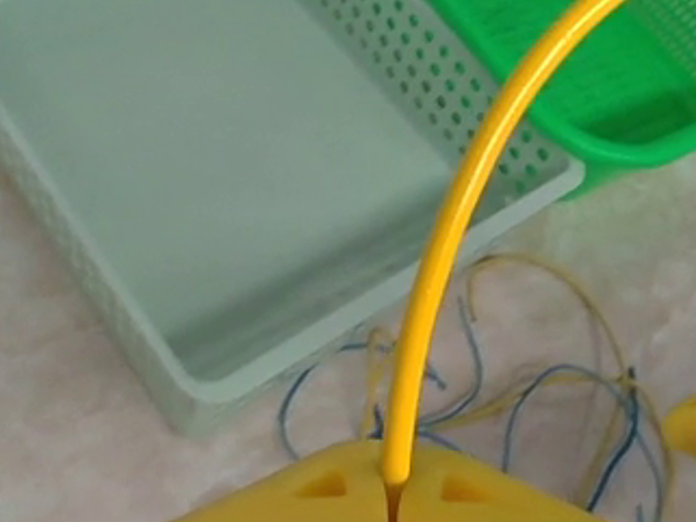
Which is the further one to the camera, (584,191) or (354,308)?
(584,191)

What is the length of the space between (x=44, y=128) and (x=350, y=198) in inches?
7.12

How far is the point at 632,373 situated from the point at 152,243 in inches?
11.15

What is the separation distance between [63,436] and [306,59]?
0.287m

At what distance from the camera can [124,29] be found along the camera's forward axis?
21.40 inches

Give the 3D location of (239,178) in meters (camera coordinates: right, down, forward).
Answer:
(-0.063, -0.049, 0.504)

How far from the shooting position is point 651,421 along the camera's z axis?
485 mm

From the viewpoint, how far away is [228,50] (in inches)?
21.82

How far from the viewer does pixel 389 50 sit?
1.780ft

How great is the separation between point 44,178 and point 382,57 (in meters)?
0.250

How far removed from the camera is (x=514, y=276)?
51.7cm

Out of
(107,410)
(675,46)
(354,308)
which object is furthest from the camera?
(675,46)

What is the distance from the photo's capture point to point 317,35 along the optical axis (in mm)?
580

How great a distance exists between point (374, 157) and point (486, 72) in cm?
9.6

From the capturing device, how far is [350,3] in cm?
55.4

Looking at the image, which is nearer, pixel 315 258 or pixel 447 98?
pixel 315 258

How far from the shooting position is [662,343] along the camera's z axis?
51.6 cm

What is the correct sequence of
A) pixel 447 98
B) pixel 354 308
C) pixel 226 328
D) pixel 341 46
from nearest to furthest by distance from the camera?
pixel 354 308, pixel 226 328, pixel 447 98, pixel 341 46

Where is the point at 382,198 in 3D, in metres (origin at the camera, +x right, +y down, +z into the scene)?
(0.021, -0.039, 0.521)

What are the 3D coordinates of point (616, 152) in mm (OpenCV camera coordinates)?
(146, -59, 454)

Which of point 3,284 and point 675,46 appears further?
point 675,46

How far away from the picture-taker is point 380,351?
468mm

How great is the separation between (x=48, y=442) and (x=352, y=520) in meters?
0.362
